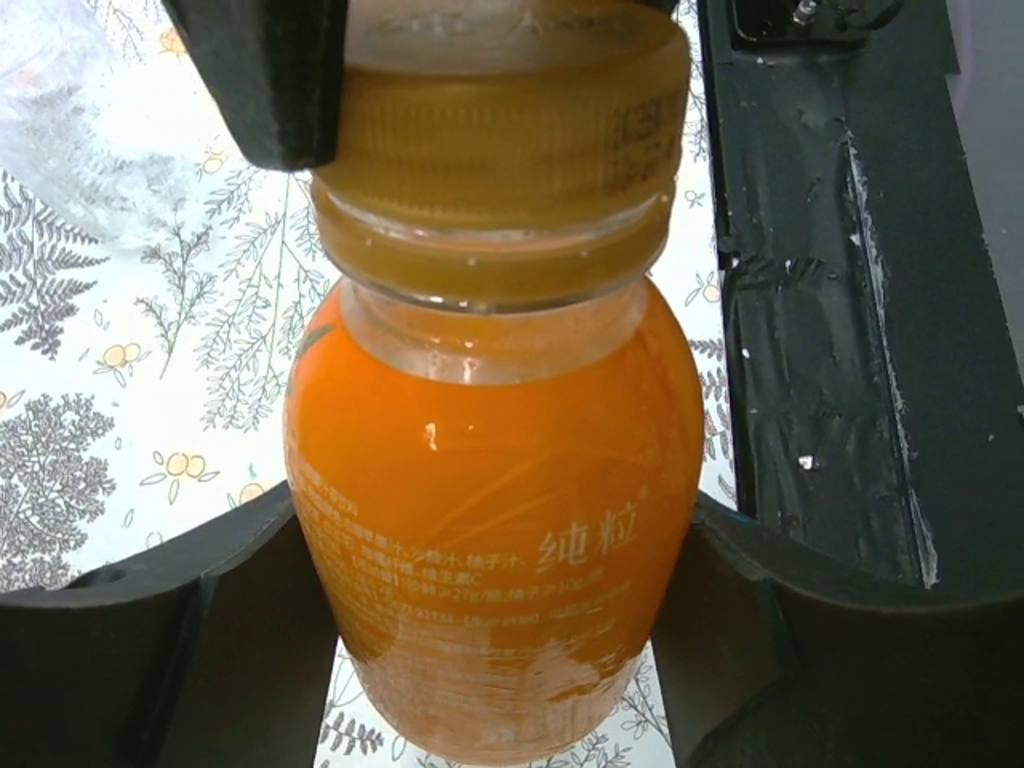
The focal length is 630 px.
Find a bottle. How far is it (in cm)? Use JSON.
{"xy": [496, 407], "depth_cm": 6.8}
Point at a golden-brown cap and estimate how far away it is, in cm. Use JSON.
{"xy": [500, 116], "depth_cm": 5.0}
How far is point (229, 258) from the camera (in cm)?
29.1
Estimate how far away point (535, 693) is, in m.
0.09
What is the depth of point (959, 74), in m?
0.32
